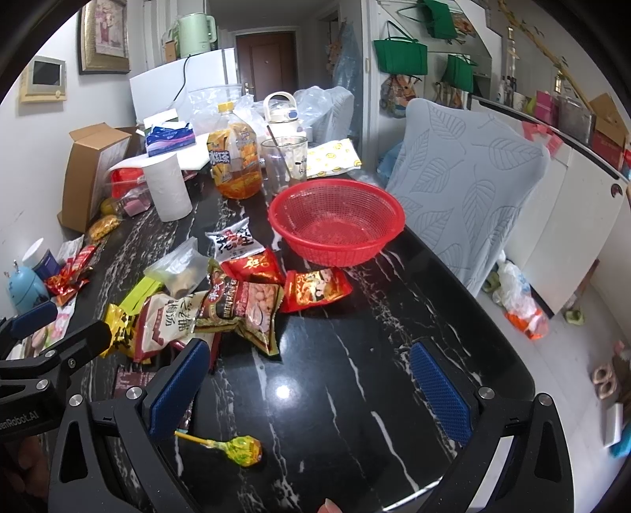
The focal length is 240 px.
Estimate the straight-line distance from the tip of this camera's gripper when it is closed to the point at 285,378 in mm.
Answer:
104

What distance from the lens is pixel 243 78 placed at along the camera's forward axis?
8.942 feet

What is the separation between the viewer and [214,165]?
1.406 ft

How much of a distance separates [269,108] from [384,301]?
0.538 metres

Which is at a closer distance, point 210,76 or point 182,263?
point 182,263

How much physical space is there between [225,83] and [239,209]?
86.5cm

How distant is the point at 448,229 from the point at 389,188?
0.248 metres

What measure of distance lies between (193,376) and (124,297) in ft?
0.994

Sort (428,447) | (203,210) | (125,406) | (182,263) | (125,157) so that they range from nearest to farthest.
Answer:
(125,406)
(428,447)
(182,263)
(203,210)
(125,157)

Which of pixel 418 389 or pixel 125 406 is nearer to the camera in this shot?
pixel 125 406

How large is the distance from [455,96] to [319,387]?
104.36 inches

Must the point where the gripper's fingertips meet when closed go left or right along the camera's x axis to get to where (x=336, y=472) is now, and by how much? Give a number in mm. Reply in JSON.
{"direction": "right", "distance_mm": 20}

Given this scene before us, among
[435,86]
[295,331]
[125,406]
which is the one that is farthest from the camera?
[435,86]

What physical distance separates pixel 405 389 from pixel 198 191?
57.6 centimetres

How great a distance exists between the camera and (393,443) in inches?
6.13

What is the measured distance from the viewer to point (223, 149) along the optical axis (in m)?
0.388

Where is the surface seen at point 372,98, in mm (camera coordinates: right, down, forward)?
(512, -1404, 1593)

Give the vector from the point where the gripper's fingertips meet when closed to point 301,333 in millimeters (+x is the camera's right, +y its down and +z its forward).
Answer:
(-10, 29, 114)

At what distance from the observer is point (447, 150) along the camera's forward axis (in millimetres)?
498

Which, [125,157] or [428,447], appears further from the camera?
[125,157]

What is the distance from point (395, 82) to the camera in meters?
1.461

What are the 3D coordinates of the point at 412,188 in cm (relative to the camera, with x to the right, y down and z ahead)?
(28.2, -22.5, 60.5)

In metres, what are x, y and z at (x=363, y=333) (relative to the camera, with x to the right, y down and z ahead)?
(0.054, 0.065, 0.240)

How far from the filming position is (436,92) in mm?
1619

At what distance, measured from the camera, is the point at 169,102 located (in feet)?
2.469

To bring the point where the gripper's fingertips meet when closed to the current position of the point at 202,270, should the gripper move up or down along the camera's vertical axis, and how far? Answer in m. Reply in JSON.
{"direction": "up", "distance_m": 0.035}

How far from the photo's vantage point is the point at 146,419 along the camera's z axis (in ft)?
0.172
